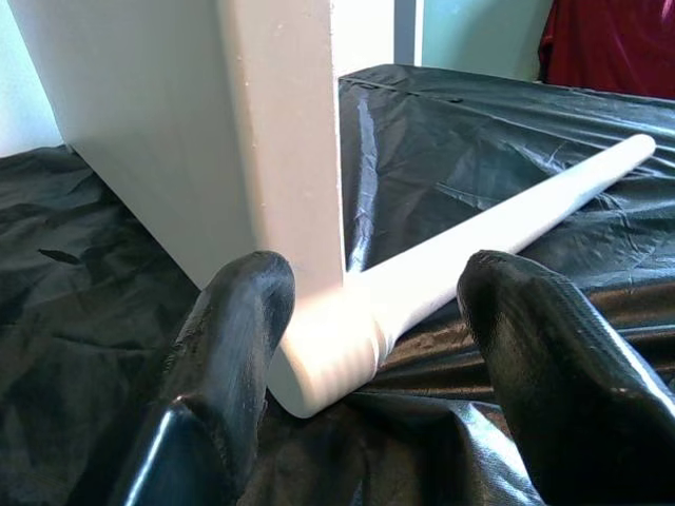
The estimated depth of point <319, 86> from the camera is 135 mm.
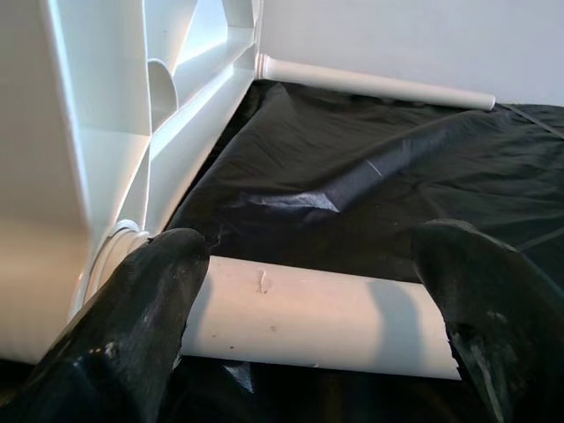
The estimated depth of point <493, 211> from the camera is 262 mm.
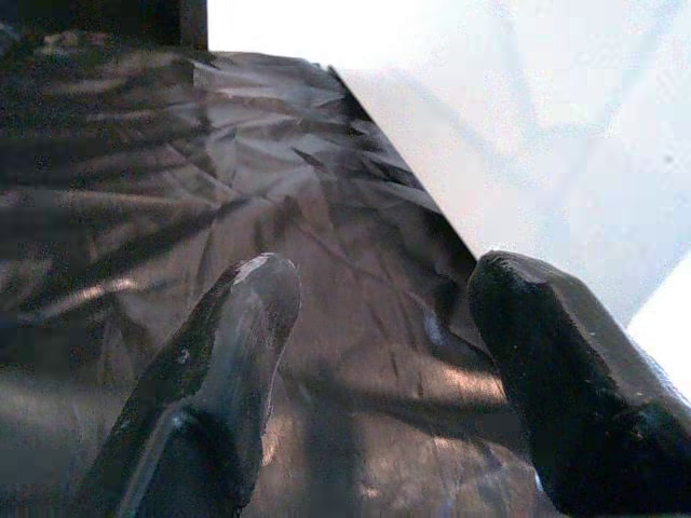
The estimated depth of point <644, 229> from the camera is 164 mm.
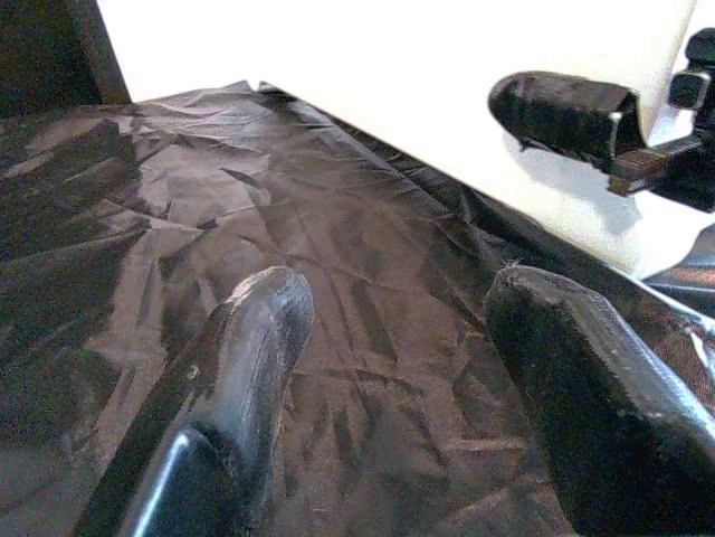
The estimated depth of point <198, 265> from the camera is 265 mm.
